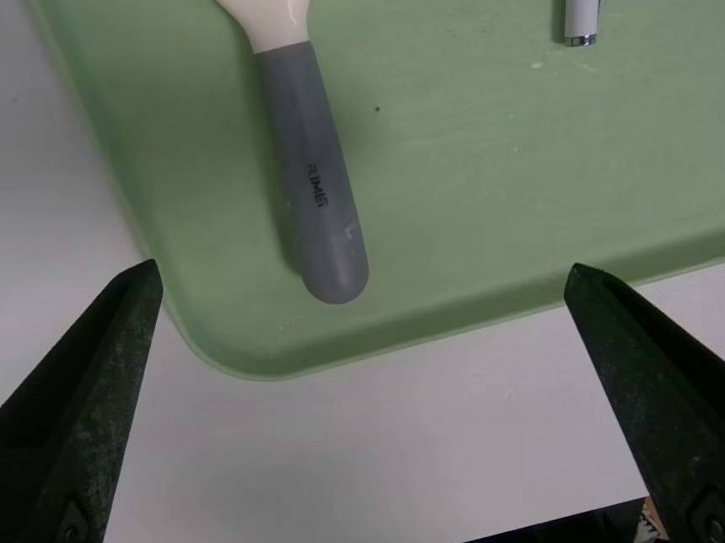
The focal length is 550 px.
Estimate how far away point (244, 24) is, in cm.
15.6
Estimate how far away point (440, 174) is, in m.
0.189
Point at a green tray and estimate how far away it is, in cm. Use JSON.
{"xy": [644, 154], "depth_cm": 19.1}
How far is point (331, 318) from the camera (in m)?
0.212
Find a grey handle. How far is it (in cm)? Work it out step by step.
Pixel: (317, 192)
Opposite edges: (285, 46), (342, 303)
Span in the image = √((342 - 285)² + (303 - 46)²) = 263 px
Physical span ≈ 8.1 cm
Distance from the camera = focal length · physical span / span in the image = 550 · 8.1 / 263 = 16.9 cm
